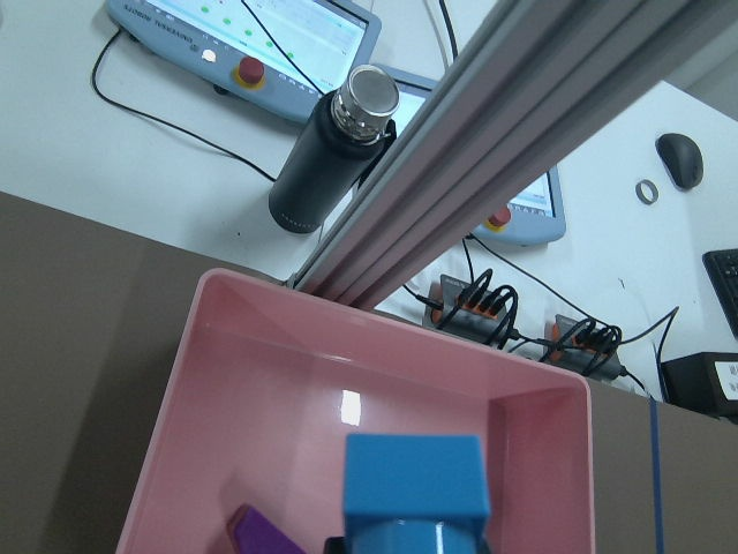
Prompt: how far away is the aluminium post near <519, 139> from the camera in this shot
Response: 0.243 metres

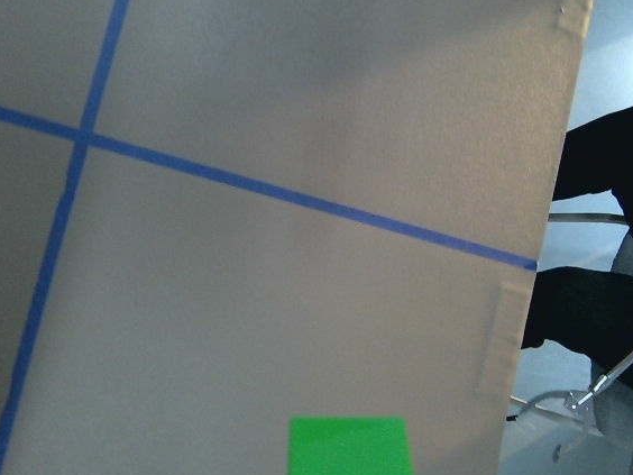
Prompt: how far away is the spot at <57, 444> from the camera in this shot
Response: 0.373 metres

